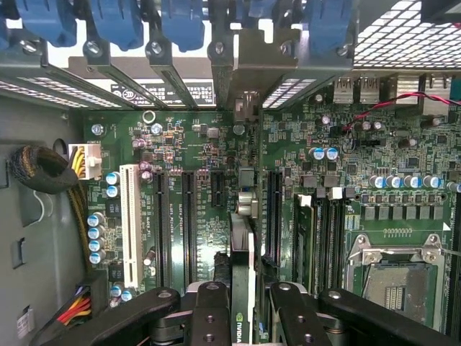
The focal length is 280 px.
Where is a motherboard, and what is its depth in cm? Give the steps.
Pixel: (354, 213)
Edge pixels: (88, 203), (454, 220)
Span in the image = sqrt((454 - 88)^2 + (220 - 203)^2) = 366 px
Real span: about 27.4 cm
Distance from the camera = focal length * real span / span in the image = 280 * 27.4 / 366 = 21.0 cm
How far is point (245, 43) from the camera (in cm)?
9.3
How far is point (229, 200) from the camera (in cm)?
20.7
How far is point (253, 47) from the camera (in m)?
0.093
